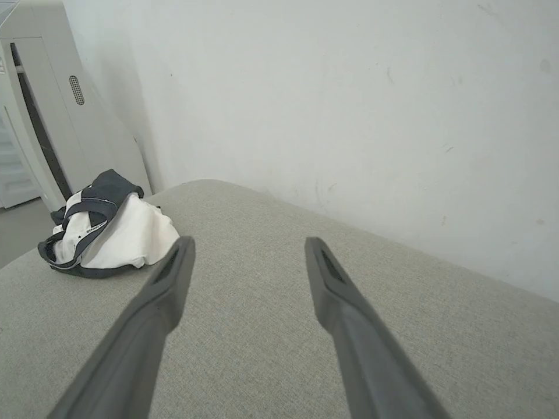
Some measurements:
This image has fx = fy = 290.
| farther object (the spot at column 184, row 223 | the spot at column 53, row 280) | the spot at column 184, row 223 |
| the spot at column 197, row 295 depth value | 13.4 inches |
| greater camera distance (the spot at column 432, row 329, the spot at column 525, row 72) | the spot at column 525, row 72 |
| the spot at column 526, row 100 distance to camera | 16.1 inches |
